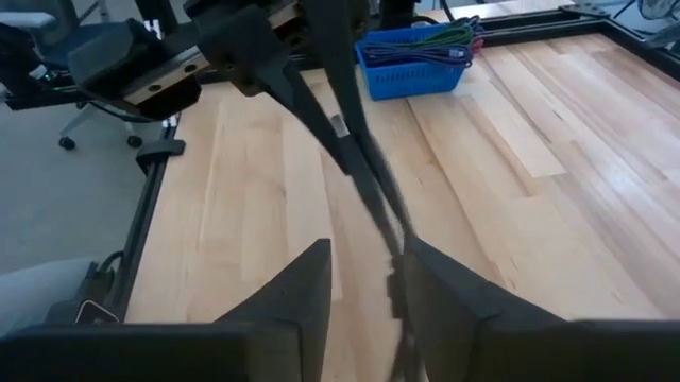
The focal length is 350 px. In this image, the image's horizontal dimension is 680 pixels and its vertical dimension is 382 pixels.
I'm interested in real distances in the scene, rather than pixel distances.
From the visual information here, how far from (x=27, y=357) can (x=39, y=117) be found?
280.1 centimetres

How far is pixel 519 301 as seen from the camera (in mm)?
67

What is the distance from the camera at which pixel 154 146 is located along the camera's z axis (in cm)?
45.4

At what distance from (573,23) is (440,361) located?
737mm

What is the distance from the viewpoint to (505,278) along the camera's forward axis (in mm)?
306

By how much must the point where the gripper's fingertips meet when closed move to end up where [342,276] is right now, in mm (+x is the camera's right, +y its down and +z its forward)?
(-6, 58, 208)

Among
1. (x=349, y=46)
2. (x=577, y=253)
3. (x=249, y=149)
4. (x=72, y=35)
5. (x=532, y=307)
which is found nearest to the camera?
(x=532, y=307)

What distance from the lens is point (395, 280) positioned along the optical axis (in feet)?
1.019

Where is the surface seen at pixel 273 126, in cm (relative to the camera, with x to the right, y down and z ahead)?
(-8.9, -9.3, 47.8)

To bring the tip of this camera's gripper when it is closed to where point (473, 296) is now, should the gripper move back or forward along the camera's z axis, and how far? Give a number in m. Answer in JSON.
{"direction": "back", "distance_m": 0.041}

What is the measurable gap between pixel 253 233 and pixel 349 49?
255 mm

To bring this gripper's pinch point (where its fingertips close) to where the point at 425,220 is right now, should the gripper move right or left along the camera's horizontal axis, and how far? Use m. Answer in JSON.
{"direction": "right", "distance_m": 0.080}

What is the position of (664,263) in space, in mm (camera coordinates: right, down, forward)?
(293, 63, 306)

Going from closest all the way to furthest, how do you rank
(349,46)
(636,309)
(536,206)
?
(349,46) < (636,309) < (536,206)

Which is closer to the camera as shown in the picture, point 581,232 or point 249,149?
point 581,232

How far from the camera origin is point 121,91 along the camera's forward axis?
160mm

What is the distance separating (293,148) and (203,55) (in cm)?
29.0

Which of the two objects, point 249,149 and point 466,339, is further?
point 249,149

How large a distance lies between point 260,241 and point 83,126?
2.228 meters

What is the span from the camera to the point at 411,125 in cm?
46.0

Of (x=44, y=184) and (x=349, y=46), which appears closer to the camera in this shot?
(x=349, y=46)

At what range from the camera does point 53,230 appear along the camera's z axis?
1486mm

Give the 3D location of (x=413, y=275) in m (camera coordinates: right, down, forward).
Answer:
(0.021, 0.022, 0.093)

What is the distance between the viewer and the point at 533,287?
299 mm

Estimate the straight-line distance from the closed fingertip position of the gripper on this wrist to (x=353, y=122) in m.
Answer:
0.060

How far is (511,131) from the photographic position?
0.441 m

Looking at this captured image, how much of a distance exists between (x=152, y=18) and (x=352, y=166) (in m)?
0.499
